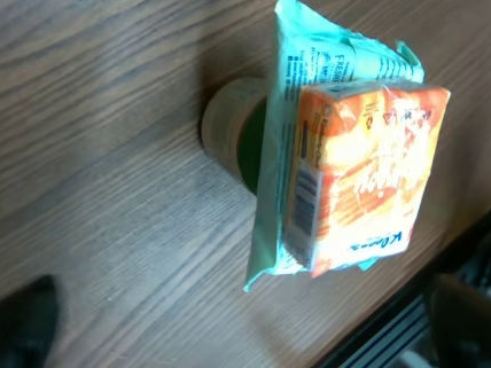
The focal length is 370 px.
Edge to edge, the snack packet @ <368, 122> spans 5.5 centimeters.
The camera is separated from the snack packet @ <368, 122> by 13.0 centimeters.
